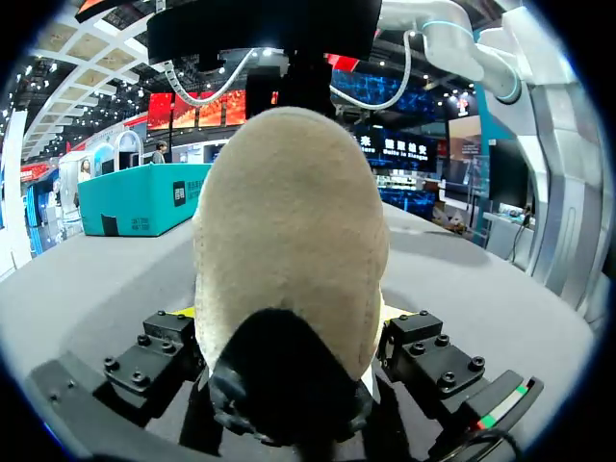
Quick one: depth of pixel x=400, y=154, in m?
2.264 m.
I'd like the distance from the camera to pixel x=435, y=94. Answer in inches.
114.1 in.
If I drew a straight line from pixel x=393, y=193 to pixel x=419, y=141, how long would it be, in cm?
87.7 cm.
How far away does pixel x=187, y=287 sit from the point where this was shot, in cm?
17.9 cm.
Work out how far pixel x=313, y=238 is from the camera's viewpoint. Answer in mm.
61 mm.
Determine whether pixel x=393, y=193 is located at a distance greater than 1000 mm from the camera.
Yes.
